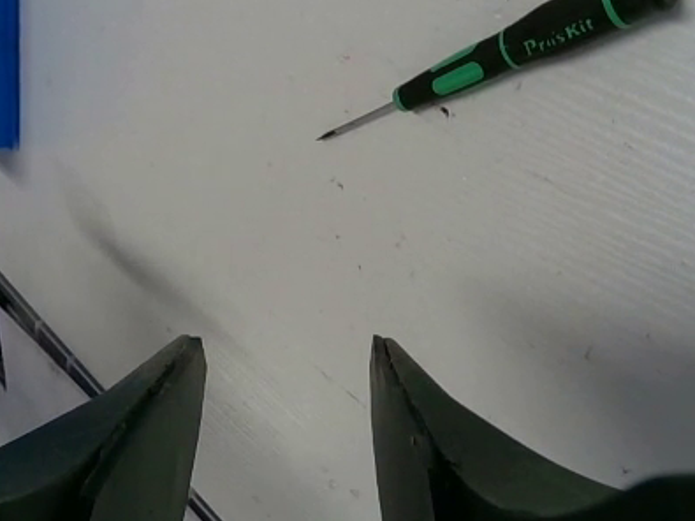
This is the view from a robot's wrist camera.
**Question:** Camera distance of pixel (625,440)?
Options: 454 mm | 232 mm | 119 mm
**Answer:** 232 mm

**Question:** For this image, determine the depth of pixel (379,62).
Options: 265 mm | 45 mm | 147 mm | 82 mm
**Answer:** 265 mm

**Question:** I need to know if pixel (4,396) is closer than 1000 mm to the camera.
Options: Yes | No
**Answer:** Yes

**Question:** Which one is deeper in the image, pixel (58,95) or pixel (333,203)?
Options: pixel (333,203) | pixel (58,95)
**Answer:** pixel (58,95)

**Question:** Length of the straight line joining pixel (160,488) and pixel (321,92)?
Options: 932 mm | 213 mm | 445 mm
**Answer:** 213 mm

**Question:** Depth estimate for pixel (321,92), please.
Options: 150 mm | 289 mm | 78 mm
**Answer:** 289 mm

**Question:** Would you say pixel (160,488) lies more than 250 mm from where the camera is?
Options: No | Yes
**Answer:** No

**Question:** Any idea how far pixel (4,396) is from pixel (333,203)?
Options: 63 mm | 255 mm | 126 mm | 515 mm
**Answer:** 515 mm

